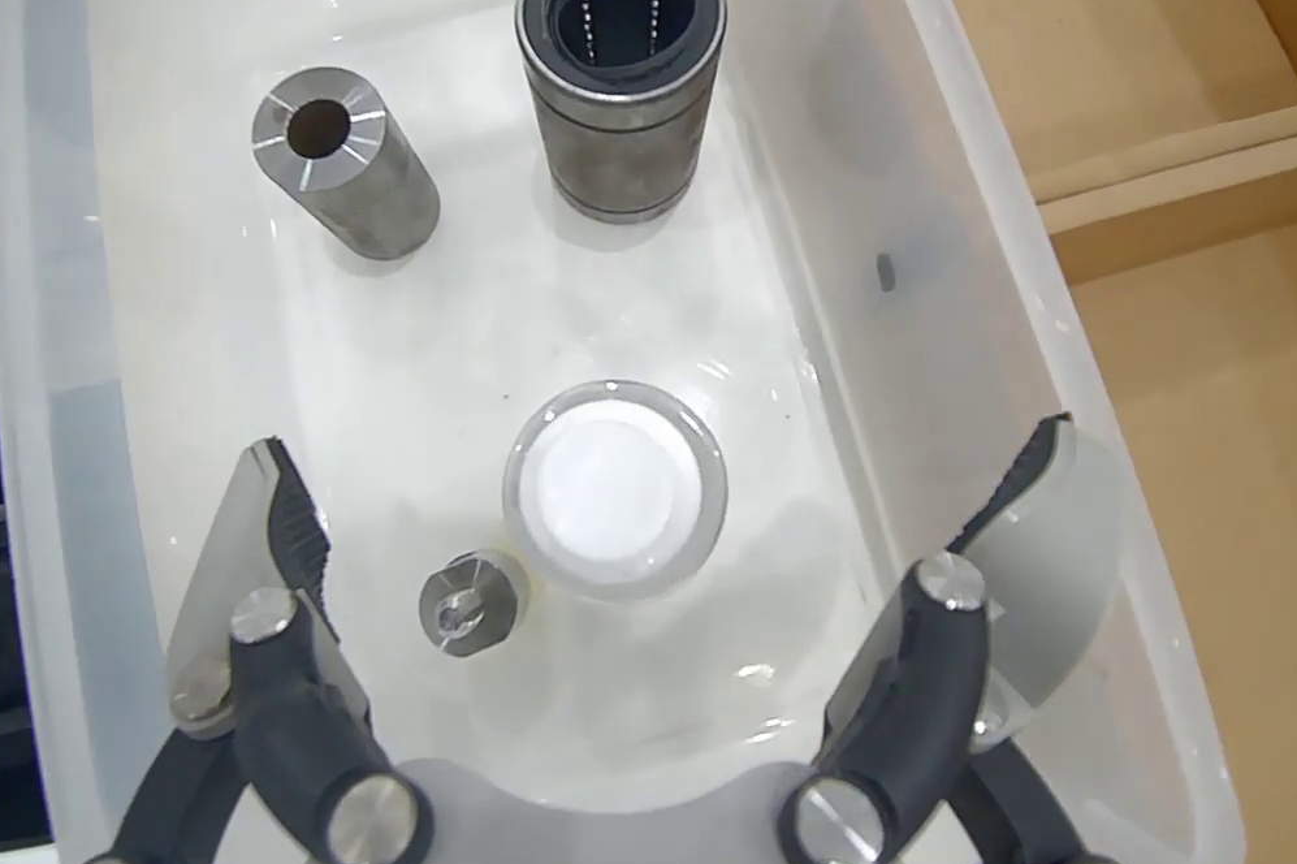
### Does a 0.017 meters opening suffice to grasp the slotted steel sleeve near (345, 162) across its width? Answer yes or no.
No.

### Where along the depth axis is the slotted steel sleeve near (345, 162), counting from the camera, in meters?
0.166 meters.

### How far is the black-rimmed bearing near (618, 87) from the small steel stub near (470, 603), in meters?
0.129 meters.

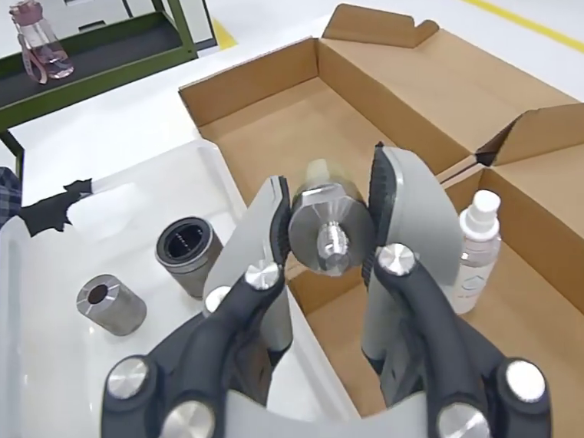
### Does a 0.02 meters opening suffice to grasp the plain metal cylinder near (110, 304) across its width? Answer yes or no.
No.

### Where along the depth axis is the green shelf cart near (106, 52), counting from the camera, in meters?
1.092 meters.

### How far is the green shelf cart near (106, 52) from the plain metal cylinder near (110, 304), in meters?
1.060 meters.

